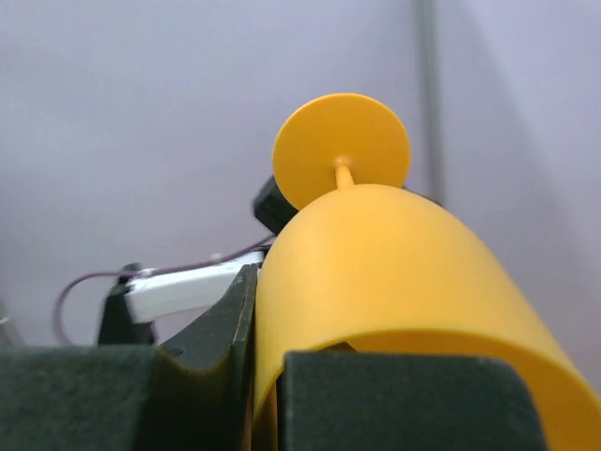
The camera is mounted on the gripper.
Input: Tell me the distance from the viewpoint to the point at column 271, row 222.
Output: 51.9 cm
Input: Tell me the distance from the viewpoint to the point at column 52, row 215.
Output: 76.1 cm
Input: Tell me the distance from the viewpoint to the point at column 463, row 104.
Output: 83.6 cm
Input: Tell me the distance from the viewpoint to the point at column 170, row 303.
Output: 51.8 cm
Input: Tell me the distance from the viewpoint to the point at column 485, row 199.
Output: 86.7 cm
Input: Tell me the distance from the viewpoint to the point at column 413, row 273.
Output: 8.6 cm
